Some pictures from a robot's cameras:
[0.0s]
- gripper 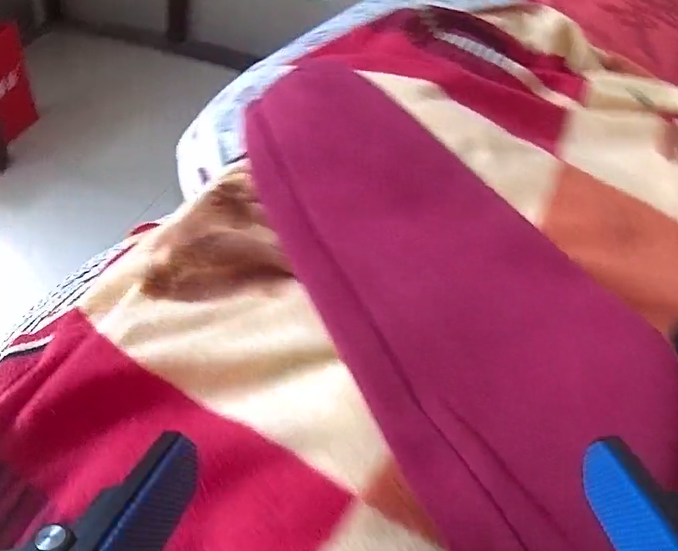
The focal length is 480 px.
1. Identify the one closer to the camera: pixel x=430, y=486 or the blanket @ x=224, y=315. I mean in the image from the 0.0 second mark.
Pixel x=430, y=486 is nearer.
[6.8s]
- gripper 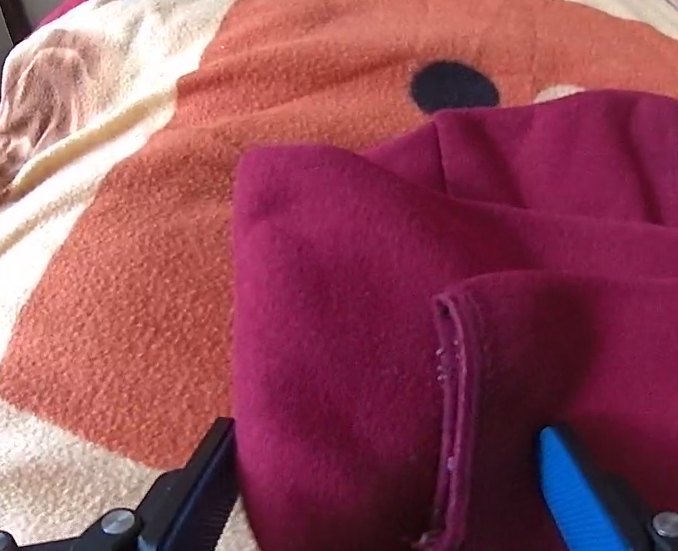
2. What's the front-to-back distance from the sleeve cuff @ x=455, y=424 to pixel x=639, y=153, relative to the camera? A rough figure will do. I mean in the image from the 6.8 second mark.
About 5 cm further away.
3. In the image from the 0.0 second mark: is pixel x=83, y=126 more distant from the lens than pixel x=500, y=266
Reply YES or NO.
YES
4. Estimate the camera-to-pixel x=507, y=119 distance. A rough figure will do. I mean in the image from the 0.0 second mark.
That's 28 cm.
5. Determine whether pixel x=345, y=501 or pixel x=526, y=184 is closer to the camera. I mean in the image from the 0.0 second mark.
I'd say pixel x=345, y=501.
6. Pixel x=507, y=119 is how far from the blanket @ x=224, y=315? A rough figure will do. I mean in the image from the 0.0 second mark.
It comes to 21 cm.
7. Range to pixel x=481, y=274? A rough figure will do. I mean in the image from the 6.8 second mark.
The depth is 12 cm.
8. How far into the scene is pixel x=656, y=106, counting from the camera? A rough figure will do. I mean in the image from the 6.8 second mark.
Looks like 15 cm.
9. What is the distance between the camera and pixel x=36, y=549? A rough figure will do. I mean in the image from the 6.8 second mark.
That's 7 cm.
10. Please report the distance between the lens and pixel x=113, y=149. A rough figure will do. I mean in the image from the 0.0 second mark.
Estimated at 109 cm.
